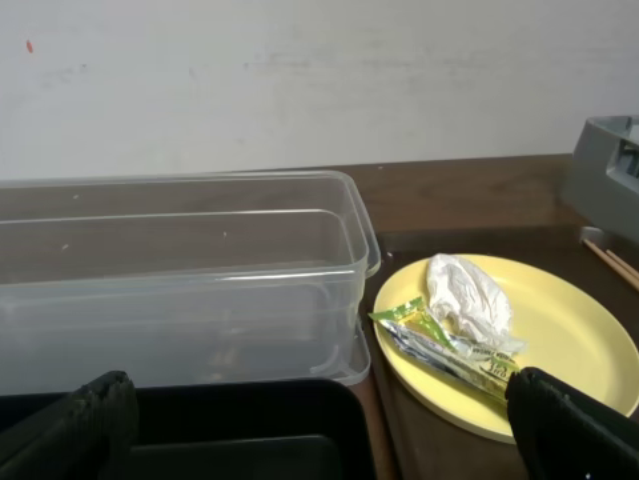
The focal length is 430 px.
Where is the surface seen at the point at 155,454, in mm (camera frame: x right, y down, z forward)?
(-95, 123, 247)

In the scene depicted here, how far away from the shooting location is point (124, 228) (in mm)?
351

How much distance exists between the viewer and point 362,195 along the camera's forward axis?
544mm

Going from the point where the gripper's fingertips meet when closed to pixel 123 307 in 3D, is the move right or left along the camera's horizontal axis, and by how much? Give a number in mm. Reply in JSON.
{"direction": "left", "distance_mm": 109}

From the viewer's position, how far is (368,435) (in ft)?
0.754

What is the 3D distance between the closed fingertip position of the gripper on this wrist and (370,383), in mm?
211

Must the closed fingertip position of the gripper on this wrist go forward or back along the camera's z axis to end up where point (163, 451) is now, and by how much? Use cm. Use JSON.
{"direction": "forward", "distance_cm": 15.4}

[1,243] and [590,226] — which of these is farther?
[590,226]

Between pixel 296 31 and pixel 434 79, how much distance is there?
19.6 centimetres

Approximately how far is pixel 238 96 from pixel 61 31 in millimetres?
205

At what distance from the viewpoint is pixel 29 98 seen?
20.01 inches

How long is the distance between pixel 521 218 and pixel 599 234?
82mm

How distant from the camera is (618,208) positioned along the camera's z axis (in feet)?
1.502

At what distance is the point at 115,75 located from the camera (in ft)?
1.681

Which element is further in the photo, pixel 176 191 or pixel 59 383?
pixel 176 191

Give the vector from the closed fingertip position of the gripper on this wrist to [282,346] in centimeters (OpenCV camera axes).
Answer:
(-2.3, 3.5, 18.5)

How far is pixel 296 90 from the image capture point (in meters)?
0.557

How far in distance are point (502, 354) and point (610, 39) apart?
540 mm

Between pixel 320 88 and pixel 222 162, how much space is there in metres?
0.162

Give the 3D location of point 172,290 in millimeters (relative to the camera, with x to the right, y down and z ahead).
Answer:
(-80, 27, 236)

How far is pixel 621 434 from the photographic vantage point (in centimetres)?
6.3

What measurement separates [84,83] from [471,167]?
1.706 feet

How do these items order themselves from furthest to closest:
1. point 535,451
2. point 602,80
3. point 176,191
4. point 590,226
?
point 602,80 > point 590,226 > point 176,191 > point 535,451

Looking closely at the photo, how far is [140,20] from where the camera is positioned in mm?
489

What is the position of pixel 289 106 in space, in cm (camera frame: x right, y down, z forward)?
(-3.9, -17.5, 56.5)

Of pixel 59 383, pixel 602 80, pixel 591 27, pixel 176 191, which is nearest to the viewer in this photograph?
pixel 59 383

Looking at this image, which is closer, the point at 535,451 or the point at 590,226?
the point at 535,451
